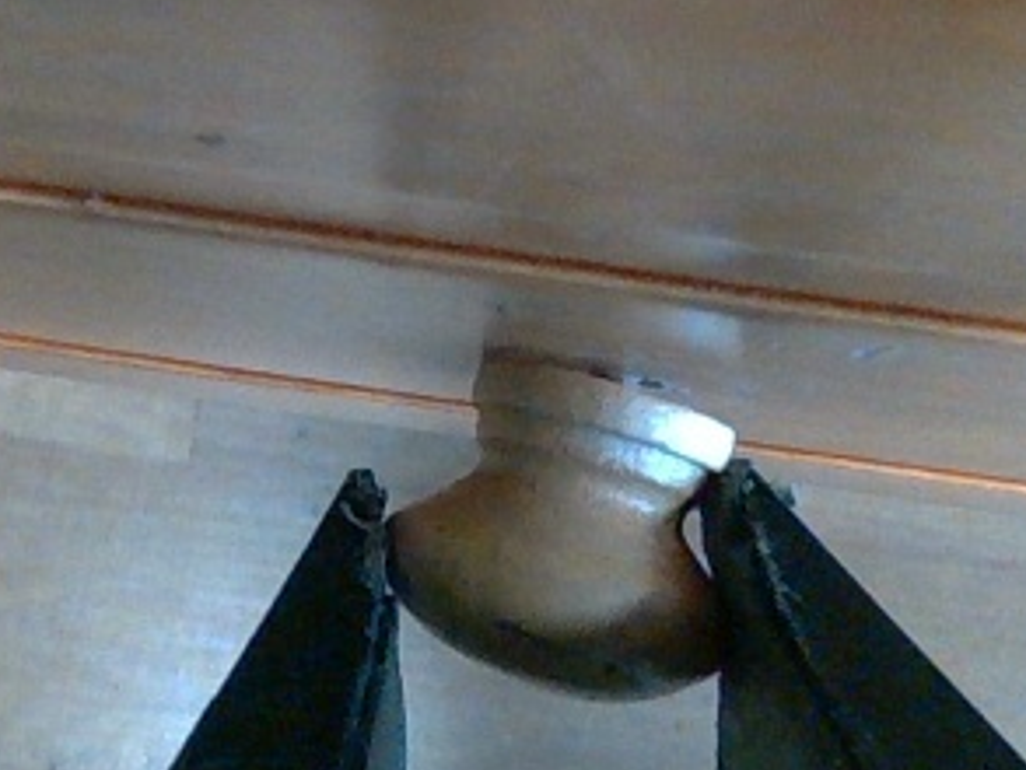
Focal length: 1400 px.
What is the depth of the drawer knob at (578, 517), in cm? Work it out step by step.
Actual span ≈ 2.0 cm
Endpoints: (529, 680), (621, 375)
Span in pixels = √((621 - 529)² + (680 - 375)²) = 319 px
Distance from the camera = focal length · actual span / span in pixels = 1400 · 2.0 / 319 = 8.8 cm
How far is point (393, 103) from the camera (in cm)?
6.8
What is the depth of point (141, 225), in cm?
8.2
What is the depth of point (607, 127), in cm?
6.9
